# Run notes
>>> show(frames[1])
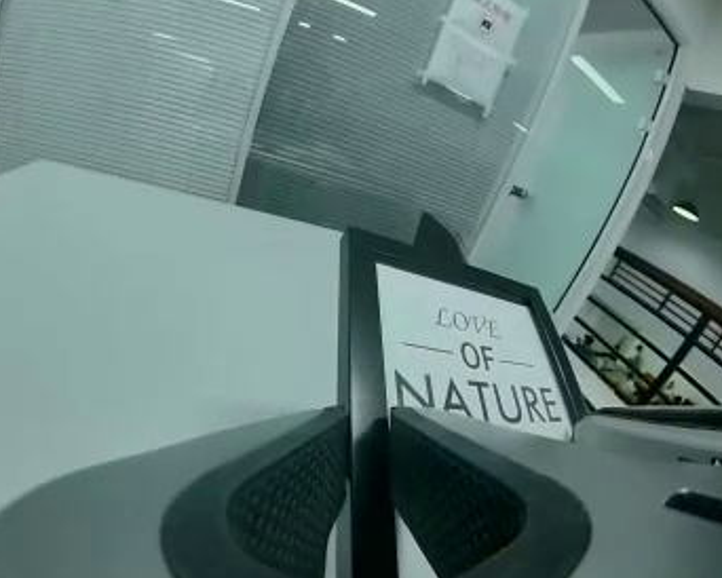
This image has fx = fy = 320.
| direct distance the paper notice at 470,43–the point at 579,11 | 26.1 in. |
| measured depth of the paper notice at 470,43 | 39.9 in. |
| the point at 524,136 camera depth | 50.9 in. |
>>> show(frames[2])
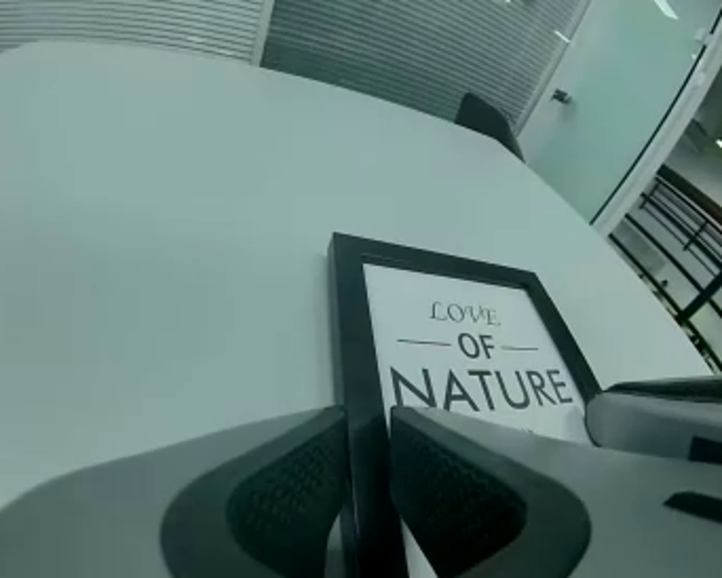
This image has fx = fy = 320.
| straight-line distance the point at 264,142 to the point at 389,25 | 38.6 in. |
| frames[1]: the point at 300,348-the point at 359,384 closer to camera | The point at 359,384. |
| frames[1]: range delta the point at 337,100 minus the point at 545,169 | -38.4 in. |
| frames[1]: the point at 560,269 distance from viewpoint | 78.9 in. |
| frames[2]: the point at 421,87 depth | 41.7 in. |
